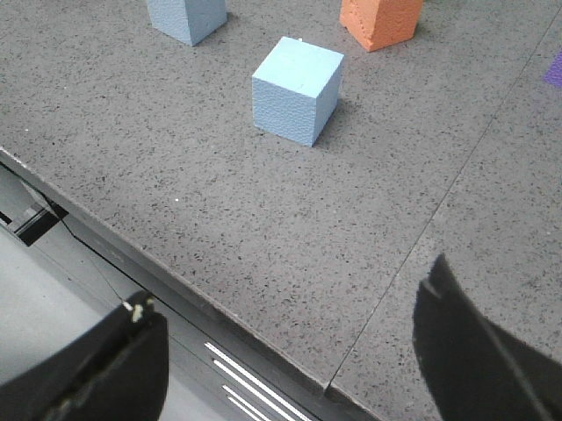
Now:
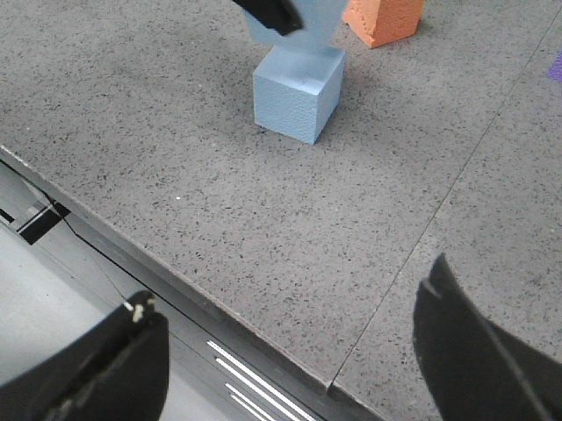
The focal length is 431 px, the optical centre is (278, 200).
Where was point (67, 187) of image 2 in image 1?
[65, 188]
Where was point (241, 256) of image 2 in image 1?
[240, 258]
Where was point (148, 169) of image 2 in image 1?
[147, 171]
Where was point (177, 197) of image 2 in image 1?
[176, 199]
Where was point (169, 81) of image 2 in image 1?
[169, 83]
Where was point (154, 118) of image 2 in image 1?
[153, 120]
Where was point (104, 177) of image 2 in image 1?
[102, 179]
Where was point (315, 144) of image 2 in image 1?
[314, 146]
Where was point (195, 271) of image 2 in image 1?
[193, 272]
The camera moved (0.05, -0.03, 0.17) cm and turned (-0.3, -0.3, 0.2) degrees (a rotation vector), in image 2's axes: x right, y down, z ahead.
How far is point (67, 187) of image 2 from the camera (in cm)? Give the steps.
Match in image 1: (65, 188)
Lens distortion: small
With the camera's turn undone = (65, 188) rotated by (0.3, 0.3, -0.2) degrees = (68, 187)
Parallax in x = 68 - 67 = 1 px, too small to triangulate
Estimated depth ≈ 36.0 cm
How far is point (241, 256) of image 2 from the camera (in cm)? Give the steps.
Match in image 1: (240, 258)
Lens distortion: small
With the camera's turn undone = (240, 258) rotated by (0.3, 0.3, -0.2) degrees = (242, 256)
Parallax in x = 242 - 241 = 1 px, too small to triangulate
Estimated depth ≈ 32.6 cm
